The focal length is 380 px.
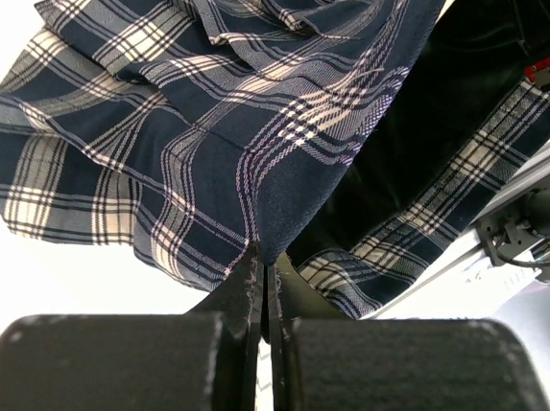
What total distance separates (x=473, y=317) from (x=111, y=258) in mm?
446

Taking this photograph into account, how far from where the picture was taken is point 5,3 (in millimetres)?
326

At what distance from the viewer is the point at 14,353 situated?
3.2 centimetres

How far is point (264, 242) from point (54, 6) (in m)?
0.294

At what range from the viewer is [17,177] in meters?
0.287

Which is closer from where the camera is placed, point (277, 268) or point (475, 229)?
point (277, 268)

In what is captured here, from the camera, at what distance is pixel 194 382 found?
0.103 ft

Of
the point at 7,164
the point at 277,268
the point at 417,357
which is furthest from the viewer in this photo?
the point at 7,164

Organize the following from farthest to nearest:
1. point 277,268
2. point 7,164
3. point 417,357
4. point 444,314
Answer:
point 444,314
point 7,164
point 277,268
point 417,357

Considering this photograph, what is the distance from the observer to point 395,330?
0.034 m

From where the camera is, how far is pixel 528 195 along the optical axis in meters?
0.507

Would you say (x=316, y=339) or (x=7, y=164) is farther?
(x=7, y=164)

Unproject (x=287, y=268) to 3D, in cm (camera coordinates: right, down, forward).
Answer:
(0.4, 1.8, 10.9)

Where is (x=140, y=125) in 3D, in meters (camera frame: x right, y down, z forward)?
(-0.101, -0.060, 0.279)

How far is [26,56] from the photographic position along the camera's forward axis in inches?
11.56

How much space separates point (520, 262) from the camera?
0.491 meters

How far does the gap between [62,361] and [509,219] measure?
56.9 centimetres

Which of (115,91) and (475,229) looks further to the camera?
(475,229)

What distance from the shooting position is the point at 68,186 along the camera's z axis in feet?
0.962

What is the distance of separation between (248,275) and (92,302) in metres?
0.305

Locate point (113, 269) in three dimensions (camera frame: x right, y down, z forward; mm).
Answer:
(-154, 61, 355)

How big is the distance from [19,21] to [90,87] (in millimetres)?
113

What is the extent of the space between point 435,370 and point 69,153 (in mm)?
317
